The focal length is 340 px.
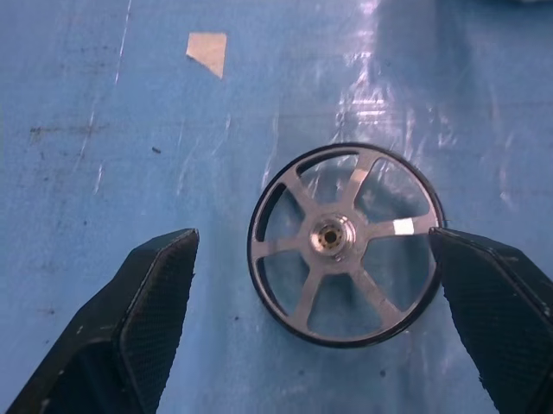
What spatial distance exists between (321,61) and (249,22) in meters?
0.051

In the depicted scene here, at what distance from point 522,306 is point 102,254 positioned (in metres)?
0.189

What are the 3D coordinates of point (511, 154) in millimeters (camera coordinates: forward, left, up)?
(151, -107, 25)

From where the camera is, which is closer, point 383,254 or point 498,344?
point 498,344

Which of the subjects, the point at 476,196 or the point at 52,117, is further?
the point at 52,117

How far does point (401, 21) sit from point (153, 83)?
0.467 ft

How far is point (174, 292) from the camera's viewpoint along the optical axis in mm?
82

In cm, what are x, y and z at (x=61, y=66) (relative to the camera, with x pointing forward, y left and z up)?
(21.7, 14.1, 9.4)

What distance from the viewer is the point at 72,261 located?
0.622 ft

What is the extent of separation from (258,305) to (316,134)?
9.0cm

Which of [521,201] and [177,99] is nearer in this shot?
[521,201]

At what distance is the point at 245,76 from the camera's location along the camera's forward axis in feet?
0.613

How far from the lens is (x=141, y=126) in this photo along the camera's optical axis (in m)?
0.195

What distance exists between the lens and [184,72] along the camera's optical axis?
19.6cm

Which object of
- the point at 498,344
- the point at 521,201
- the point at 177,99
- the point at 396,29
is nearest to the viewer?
the point at 498,344

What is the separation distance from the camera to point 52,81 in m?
0.216

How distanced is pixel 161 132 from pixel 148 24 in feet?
0.247

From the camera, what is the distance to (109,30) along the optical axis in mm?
214

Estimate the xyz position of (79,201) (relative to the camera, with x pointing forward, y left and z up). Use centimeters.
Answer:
(19.5, 11.5, 0.5)

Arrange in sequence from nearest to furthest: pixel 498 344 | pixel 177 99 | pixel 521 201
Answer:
pixel 498 344
pixel 521 201
pixel 177 99

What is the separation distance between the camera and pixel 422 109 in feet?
0.534

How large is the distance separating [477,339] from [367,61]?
143 mm

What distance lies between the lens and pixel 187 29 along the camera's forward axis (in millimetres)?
201
